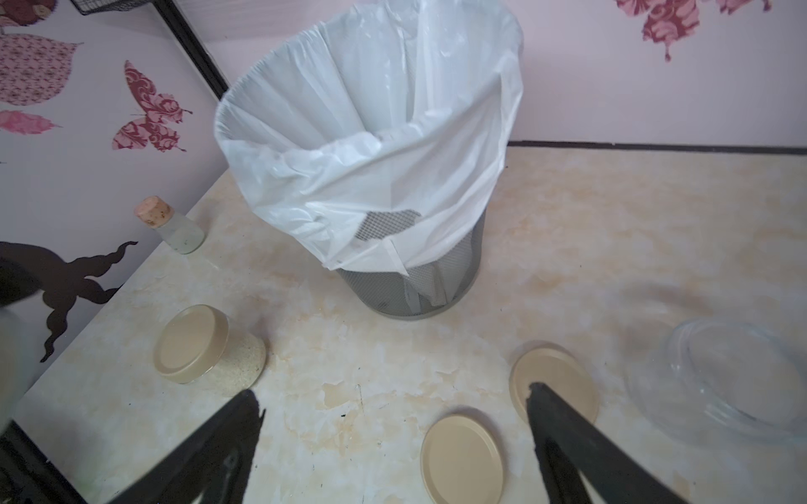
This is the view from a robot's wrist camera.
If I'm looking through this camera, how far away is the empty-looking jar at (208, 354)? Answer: Close to 0.323 meters.
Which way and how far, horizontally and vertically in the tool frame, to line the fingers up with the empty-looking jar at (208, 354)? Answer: It's 0.213 meters to the left and 0.163 meters down.
